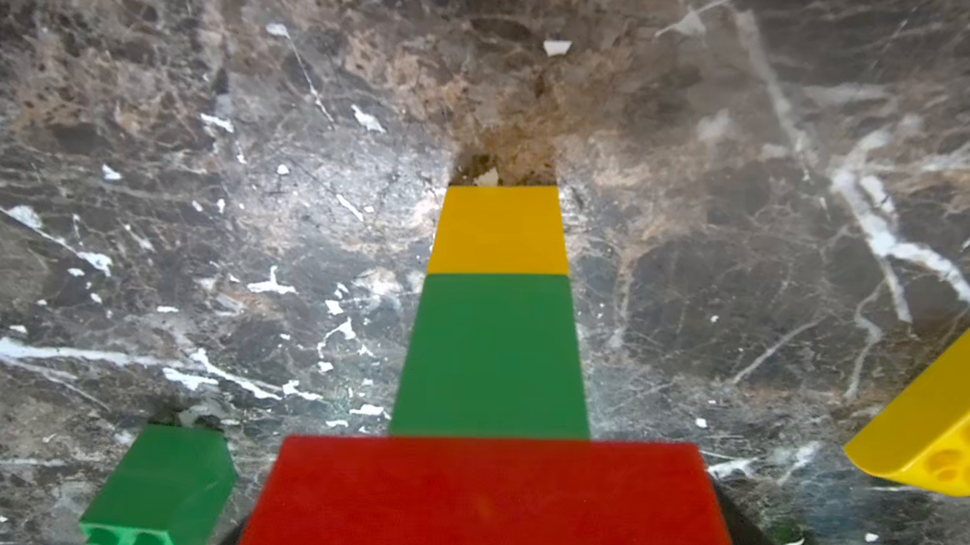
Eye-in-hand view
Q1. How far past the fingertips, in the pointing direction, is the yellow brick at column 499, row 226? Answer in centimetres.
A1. 4.7 centimetres

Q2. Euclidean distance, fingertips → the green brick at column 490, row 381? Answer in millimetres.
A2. 28 millimetres

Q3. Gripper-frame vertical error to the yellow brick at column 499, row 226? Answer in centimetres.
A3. up: 3.3 centimetres

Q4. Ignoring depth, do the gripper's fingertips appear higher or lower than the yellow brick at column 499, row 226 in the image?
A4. lower

